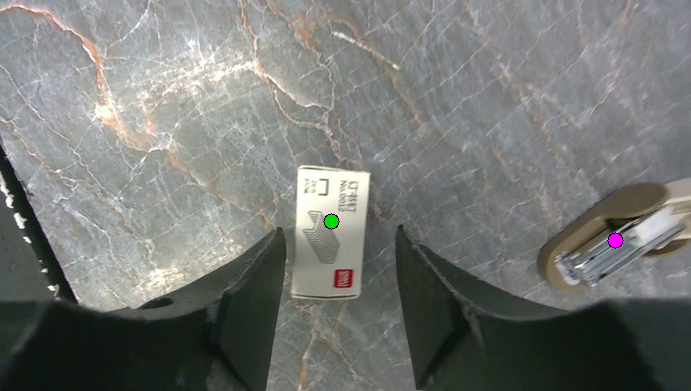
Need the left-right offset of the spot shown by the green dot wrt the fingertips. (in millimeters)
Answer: 4 millimetres left
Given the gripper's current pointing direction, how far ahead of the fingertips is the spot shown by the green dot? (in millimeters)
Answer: 5 millimetres
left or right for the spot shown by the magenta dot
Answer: Right
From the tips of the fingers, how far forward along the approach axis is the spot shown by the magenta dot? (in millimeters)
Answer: 6 millimetres
